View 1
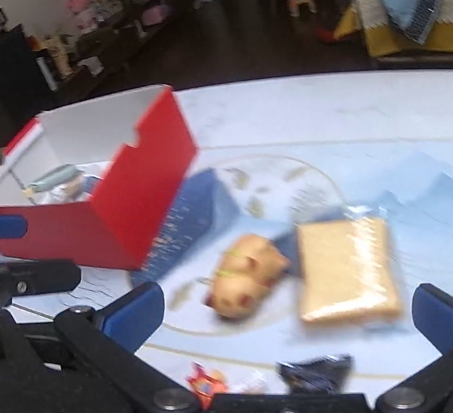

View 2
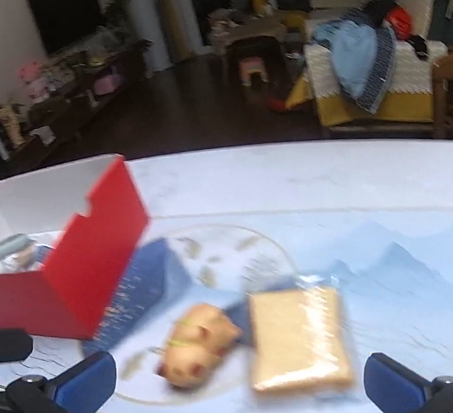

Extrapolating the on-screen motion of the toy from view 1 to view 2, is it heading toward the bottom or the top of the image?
the bottom
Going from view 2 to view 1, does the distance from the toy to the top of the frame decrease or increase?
decrease
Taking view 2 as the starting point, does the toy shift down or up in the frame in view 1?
up
